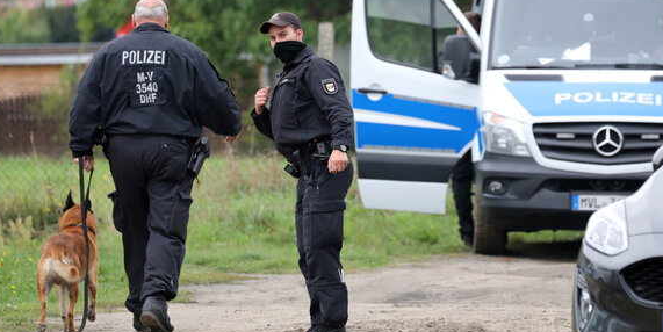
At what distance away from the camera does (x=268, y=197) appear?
26736mm

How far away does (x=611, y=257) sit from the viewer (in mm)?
10133

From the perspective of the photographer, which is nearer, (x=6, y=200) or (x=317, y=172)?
(x=317, y=172)

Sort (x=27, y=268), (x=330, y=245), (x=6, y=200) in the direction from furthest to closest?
(x=6, y=200) > (x=27, y=268) > (x=330, y=245)

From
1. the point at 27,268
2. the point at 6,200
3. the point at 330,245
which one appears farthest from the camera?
the point at 6,200

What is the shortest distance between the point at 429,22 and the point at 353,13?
697 millimetres

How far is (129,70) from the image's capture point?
13.4 metres

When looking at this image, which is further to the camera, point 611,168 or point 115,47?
point 611,168

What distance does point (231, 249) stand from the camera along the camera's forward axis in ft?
76.5

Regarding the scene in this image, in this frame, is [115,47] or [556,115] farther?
[556,115]

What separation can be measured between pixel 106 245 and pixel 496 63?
4.29m

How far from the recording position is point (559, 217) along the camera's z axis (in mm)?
19828

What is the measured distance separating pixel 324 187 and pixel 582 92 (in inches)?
290

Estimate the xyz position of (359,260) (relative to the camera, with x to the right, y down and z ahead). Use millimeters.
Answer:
(255, 864, 22049)

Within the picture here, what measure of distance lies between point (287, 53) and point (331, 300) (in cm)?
140

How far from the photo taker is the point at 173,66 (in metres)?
13.5

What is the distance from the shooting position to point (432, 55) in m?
21.3

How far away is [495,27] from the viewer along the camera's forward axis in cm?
2090

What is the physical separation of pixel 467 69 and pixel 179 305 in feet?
16.2

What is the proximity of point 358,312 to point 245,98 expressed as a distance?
2190cm

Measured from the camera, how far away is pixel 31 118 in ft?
108

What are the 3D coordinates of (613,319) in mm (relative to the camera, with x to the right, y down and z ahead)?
(1163, 634, 9954)

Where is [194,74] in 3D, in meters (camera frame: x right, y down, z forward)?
(-0.77, -0.52, 13.64)
